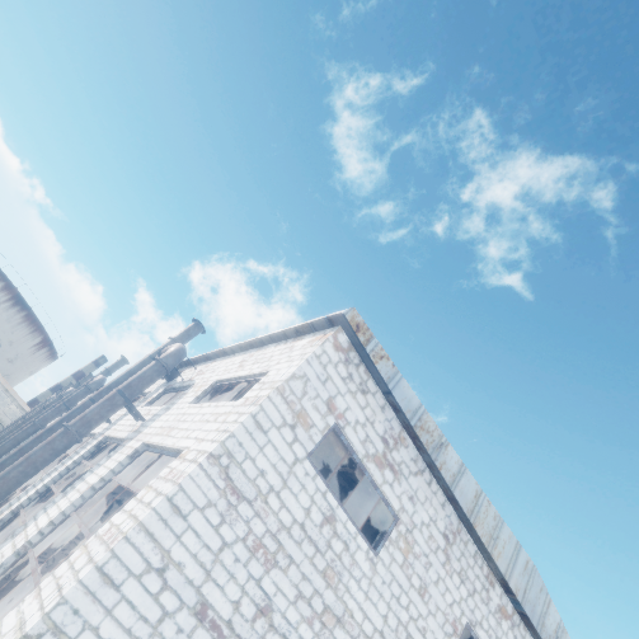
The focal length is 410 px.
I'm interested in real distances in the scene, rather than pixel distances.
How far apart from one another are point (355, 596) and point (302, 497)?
2427 millimetres

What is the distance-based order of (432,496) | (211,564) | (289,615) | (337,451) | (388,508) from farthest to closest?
(337,451)
(432,496)
(388,508)
(289,615)
(211,564)

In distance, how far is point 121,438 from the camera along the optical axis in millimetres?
11465

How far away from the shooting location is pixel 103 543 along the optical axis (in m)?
5.80

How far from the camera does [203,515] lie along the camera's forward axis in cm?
645

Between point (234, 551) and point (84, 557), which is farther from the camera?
point (234, 551)

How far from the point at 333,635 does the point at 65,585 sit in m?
5.07

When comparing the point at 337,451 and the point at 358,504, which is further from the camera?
the point at 358,504

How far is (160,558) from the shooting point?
589 centimetres

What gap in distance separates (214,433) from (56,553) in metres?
5.26

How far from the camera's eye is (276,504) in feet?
24.1

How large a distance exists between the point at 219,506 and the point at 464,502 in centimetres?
668

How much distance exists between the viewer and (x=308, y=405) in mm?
8252

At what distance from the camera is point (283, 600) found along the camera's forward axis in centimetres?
705

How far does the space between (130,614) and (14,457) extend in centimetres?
1038

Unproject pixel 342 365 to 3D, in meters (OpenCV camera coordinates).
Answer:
(0.47, 1.08, 9.07)

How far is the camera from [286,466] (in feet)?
25.1

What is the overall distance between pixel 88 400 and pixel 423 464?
39.6ft

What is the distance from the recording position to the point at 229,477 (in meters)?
6.87

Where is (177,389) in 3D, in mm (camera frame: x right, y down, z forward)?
(-5027, 2535, 13767)

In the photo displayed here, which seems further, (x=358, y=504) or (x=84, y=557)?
(x=358, y=504)

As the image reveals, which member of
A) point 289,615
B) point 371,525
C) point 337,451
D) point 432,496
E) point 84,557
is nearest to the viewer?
point 84,557

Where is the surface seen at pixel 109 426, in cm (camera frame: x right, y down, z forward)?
(-775, 401, 1417)
